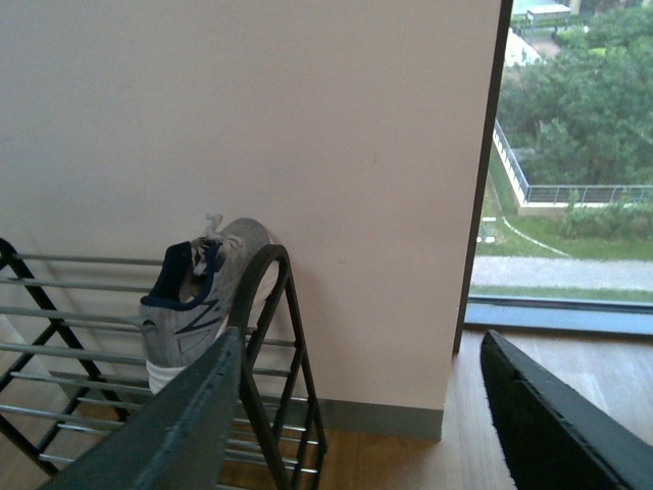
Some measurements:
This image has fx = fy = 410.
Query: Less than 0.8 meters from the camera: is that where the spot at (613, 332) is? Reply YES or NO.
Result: NO
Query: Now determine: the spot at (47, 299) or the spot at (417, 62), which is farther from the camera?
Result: the spot at (47, 299)
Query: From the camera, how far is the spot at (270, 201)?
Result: ~0.552 meters
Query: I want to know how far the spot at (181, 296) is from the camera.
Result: ~0.413 meters
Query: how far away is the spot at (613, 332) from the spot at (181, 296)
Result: ~1.153 meters
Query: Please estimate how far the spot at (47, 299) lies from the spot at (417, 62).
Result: ~0.729 meters
